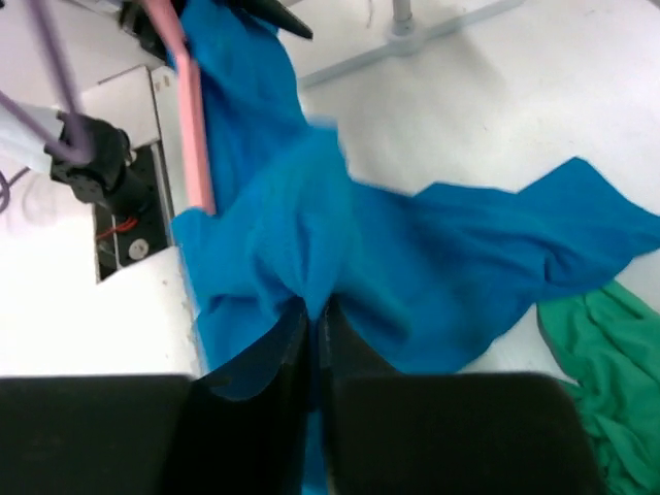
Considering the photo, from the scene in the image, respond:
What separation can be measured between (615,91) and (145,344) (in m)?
0.651

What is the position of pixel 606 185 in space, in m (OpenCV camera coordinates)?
(0.296, -0.070, 0.434)

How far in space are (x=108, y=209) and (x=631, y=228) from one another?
2.058ft

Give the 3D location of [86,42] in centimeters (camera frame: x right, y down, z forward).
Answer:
(-40.8, -34.5, 66.8)

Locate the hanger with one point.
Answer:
(194, 124)

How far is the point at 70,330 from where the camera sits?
1.755 ft

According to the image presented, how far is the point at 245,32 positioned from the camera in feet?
0.974

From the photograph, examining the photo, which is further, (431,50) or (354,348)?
(431,50)

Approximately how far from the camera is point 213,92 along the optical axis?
9.17 inches

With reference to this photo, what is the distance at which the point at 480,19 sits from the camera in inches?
22.89

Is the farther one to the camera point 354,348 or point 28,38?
point 28,38

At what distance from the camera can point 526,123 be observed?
0.499m

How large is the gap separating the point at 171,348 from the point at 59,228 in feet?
0.991

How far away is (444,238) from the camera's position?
17.15 inches

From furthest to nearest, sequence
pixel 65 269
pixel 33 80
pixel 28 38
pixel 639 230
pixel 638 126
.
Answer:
pixel 33 80
pixel 28 38
pixel 65 269
pixel 638 126
pixel 639 230

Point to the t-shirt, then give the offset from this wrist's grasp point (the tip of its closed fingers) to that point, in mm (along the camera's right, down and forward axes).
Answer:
(433, 257), offset (114, -12, 286)

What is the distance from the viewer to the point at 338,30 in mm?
652

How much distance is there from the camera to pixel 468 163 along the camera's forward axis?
495 mm

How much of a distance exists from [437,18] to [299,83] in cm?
22.0
